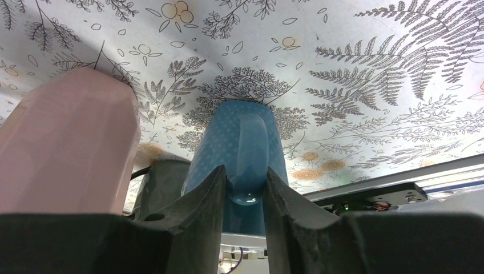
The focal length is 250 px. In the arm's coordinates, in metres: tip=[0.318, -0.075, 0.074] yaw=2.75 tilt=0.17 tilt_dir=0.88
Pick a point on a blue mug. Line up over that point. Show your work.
Blue mug: at (244, 158)
Spot straight below the gripper: (243, 170)
Offset right in the picture ~ 0.002 m
Offset up in the picture ~ 0.015 m
Picture right, in the arm's axes = (cos(yaw), sin(yaw)) = (cos(2.75), sin(2.75)) = (-0.924, 0.382)
Picture up, in the arm's axes = (-sin(yaw), cos(yaw)) = (-0.382, -0.924)
Move = offset right * picture right + offset up * picture up = 0.002 * (-0.924, 0.382) + 0.015 * (-0.382, -0.924) = (-0.008, -0.013) m
Target = tip + move = (0.318, -0.075) + (-0.008, -0.013) = (0.310, -0.088) m
Distance to move = sqrt((-0.008)**2 + (-0.013)**2) = 0.015 m
Already lined up (within 0.02 m)? 0.015 < 0.02, so yes
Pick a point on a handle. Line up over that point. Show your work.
Handle: at (247, 180)
Spot straight below the gripper: (243, 170)
Offset right in the picture ~ 0.003 m
Offset up in the picture ~ 0.013 m, ignoring height (the point only appears below the landing spot because of the viewpoint)
Picture right, in the arm's axes = (cos(yaw), sin(yaw)) = (cos(2.75), sin(2.75)) = (-0.924, 0.382)
Picture up, in the arm's axes = (-sin(yaw), cos(yaw)) = (-0.382, -0.924)
Move = offset right * picture right + offset up * picture up = 0.003 * (-0.924, 0.382) + 0.013 * (-0.382, -0.924) = (-0.008, -0.011) m
Target = tip + move = (0.318, -0.075) + (-0.008, -0.011) = (0.310, -0.086) m
Distance to move = sqrt((-0.008)**2 + (-0.011)**2) = 0.014 m
Already lined up (within 0.02 m)? 0.014 < 0.02, so yes
